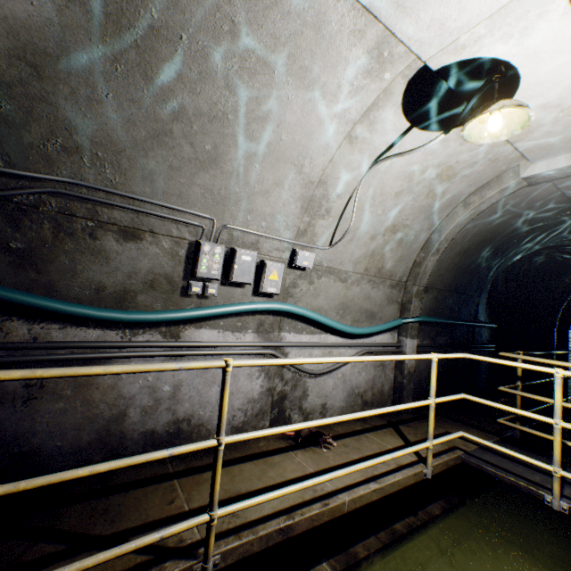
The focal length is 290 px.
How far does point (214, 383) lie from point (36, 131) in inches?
109

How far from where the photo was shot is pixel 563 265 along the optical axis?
8.05m

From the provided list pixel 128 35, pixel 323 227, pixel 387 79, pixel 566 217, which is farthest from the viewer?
pixel 566 217

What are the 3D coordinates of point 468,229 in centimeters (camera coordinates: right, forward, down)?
(328, 510, -100)

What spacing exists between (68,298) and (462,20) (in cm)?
375

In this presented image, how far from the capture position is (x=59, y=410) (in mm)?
2475

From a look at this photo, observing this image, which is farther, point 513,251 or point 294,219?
point 513,251

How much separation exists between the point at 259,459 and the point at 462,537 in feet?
8.93

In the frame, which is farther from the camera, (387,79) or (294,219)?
(294,219)

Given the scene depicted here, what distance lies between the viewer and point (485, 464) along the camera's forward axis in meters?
3.39

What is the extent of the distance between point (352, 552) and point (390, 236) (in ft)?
12.7

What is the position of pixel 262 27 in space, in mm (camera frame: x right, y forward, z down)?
(-171, 2143, -1938)

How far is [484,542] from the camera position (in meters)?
3.45

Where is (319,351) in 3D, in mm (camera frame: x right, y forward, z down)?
(498, 4137, 963)

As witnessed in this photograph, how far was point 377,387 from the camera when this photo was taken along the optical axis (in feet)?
15.9

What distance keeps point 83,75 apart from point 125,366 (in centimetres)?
212

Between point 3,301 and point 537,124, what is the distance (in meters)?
5.13

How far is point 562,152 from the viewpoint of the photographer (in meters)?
3.39

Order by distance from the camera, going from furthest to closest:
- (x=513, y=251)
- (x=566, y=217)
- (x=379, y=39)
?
(x=513, y=251)
(x=566, y=217)
(x=379, y=39)

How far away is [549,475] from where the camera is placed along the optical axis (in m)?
3.25

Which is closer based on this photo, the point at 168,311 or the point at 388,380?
the point at 168,311

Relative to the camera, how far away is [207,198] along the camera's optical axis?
2979 mm

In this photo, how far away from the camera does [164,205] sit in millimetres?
2744
